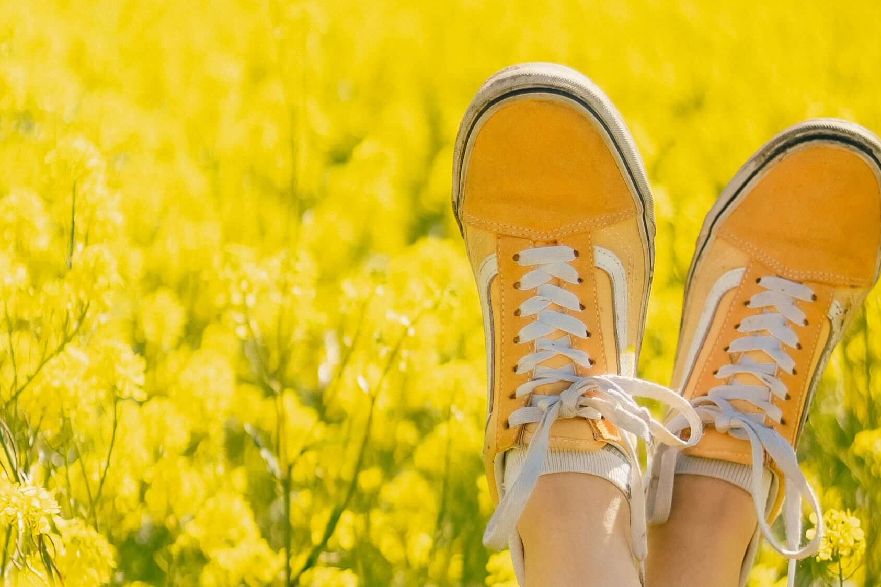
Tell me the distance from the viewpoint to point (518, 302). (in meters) 0.726 meters.
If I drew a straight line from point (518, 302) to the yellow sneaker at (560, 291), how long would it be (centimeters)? 2.1 centimeters.
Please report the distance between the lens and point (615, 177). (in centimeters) 76.1 centimeters.
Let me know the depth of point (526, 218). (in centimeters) 75.4 centimeters.
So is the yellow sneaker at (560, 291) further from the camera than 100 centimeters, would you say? Nope.
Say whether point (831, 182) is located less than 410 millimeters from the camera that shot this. Nope.
